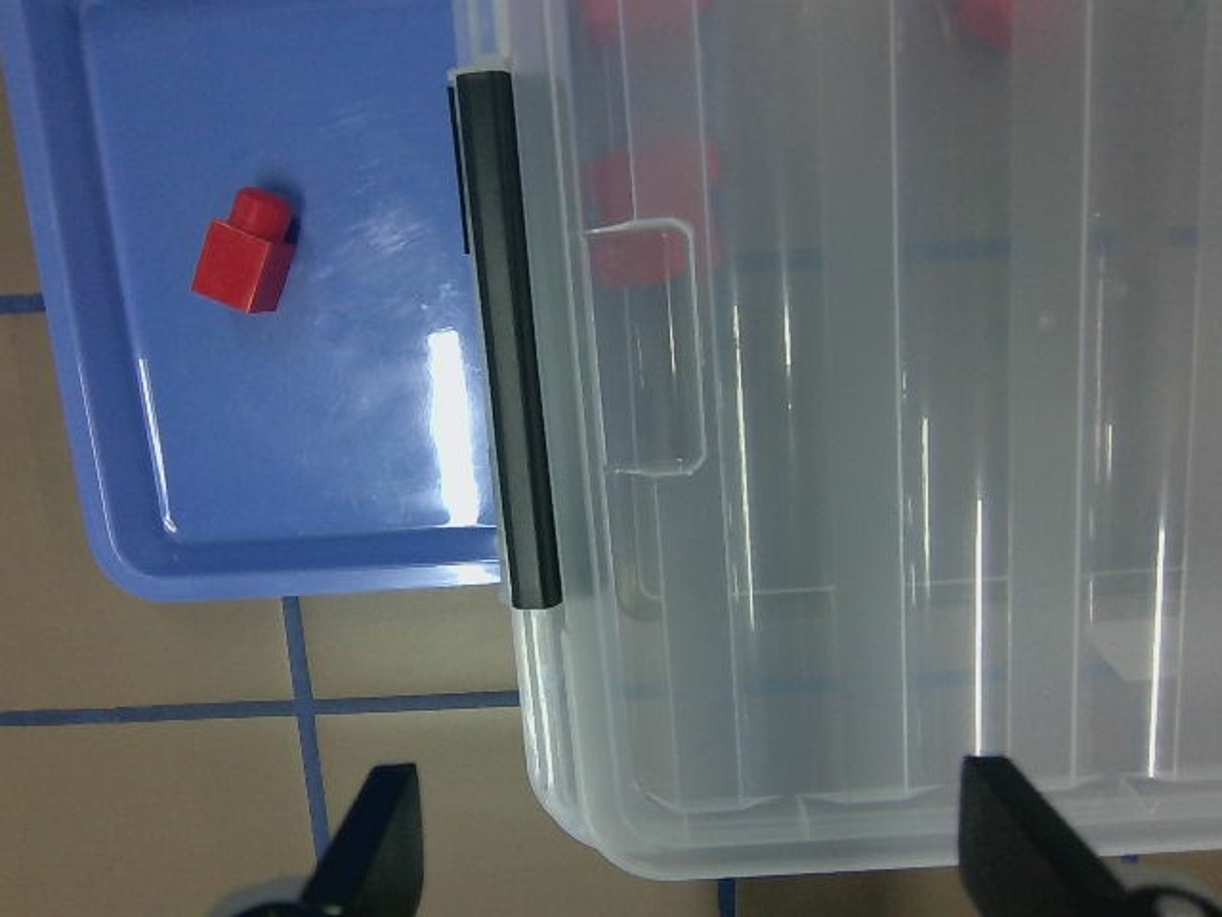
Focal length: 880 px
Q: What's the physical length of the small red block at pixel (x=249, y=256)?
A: ~59 mm
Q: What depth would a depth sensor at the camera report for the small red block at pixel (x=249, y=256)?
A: ~436 mm
